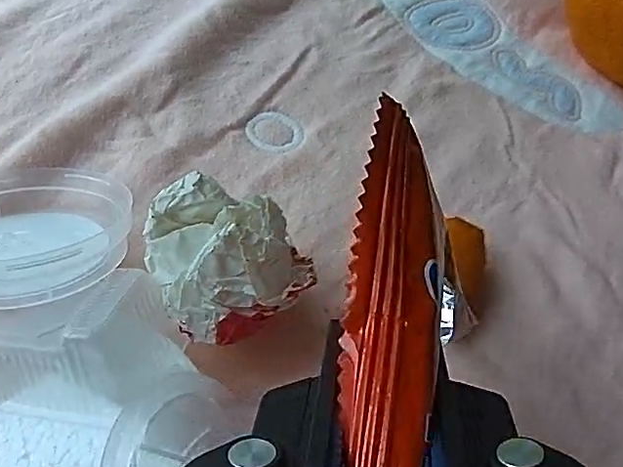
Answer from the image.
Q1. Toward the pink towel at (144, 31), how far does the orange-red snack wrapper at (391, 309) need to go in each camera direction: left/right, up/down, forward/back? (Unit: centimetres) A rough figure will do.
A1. 13 centimeters to the left, then 11 centimeters up, then 23 centimeters forward

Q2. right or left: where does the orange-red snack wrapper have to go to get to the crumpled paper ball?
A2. left

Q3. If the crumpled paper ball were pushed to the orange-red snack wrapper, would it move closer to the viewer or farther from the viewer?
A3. closer

